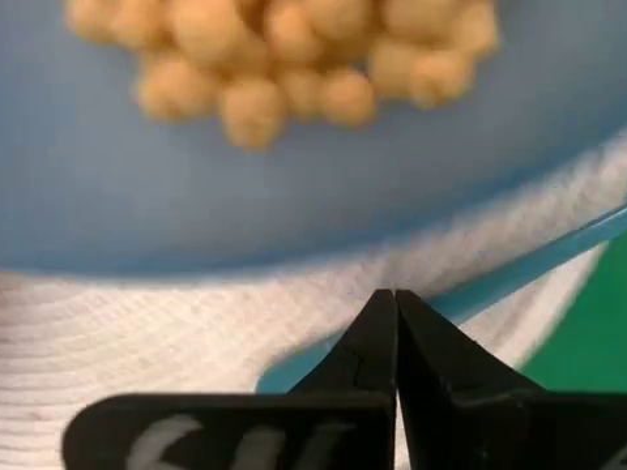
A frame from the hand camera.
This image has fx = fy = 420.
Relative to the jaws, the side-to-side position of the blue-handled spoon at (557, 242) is 4 centimetres to the right.
